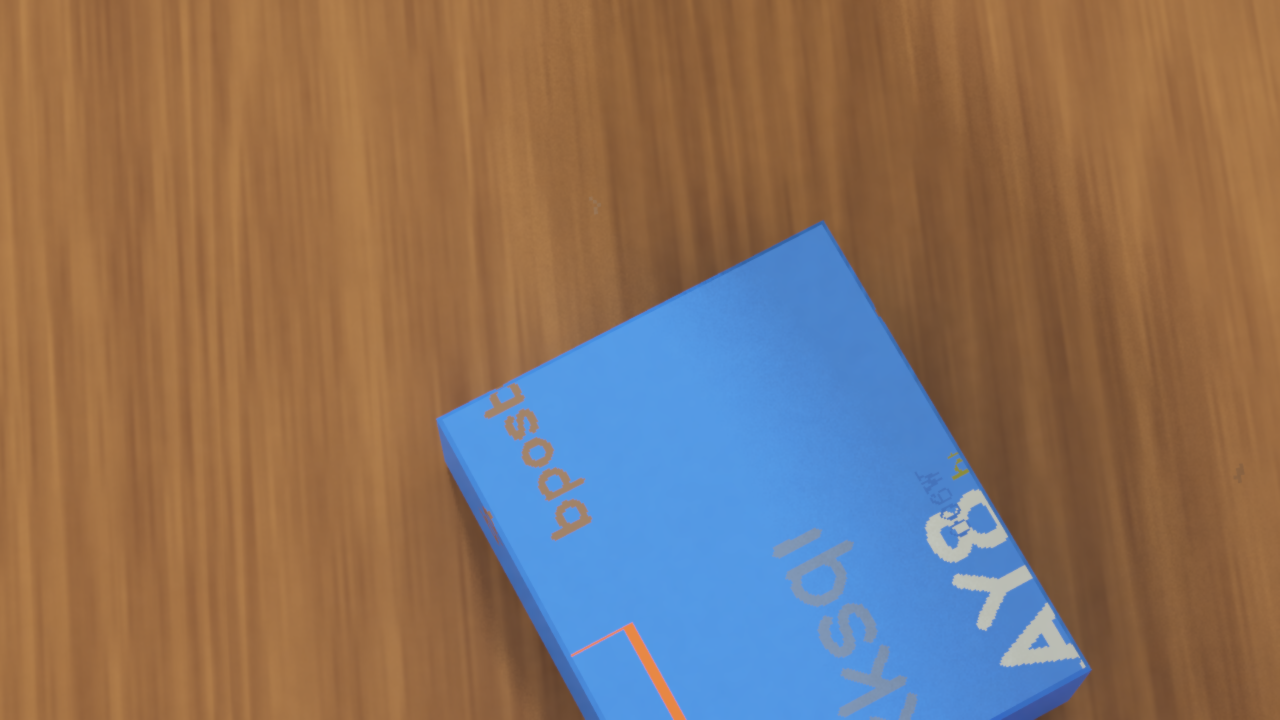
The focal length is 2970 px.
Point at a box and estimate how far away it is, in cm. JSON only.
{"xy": [757, 516], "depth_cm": 48.7}
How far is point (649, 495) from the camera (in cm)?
48.8
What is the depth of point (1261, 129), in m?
0.54
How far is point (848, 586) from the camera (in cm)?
48.3
